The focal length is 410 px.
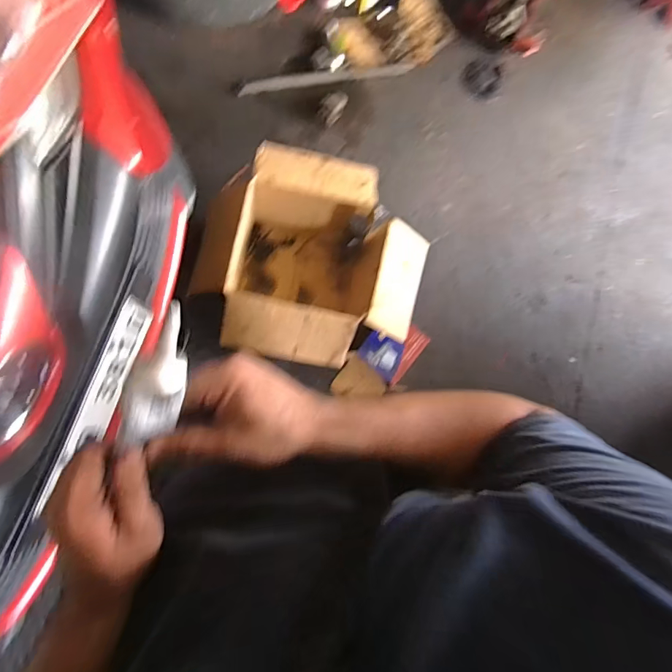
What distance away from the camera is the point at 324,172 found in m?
1.311

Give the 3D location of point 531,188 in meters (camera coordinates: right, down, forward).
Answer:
(0.872, -0.657, 1.849)

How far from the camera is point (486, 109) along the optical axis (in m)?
1.809

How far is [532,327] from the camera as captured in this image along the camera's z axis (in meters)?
1.723

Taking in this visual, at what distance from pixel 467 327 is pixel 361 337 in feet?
1.779

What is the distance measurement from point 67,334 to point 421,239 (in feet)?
3.340

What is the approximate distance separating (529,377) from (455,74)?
1.352 metres

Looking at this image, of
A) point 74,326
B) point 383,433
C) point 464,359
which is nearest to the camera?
point 383,433

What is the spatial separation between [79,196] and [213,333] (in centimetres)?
71.2

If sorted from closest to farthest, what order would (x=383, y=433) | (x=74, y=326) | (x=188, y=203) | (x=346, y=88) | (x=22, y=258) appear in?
1. (x=383, y=433)
2. (x=22, y=258)
3. (x=74, y=326)
4. (x=188, y=203)
5. (x=346, y=88)

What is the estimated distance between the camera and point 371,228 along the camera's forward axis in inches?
54.79

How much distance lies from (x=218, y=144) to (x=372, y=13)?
0.919 m

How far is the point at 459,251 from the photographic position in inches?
66.90

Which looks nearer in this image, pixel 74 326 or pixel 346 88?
pixel 74 326

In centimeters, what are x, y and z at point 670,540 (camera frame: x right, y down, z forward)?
(14.9, 9.1, 18.5)

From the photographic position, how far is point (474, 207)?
1.704 metres

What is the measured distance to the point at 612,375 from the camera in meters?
1.741

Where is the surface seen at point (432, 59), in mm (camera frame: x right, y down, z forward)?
(419, -1206, 1808)

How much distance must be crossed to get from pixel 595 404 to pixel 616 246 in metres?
0.708

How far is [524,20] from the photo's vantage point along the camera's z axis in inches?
69.14

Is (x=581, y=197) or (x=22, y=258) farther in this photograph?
(x=581, y=197)

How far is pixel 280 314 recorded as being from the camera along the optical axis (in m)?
1.214

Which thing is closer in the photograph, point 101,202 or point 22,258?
point 22,258
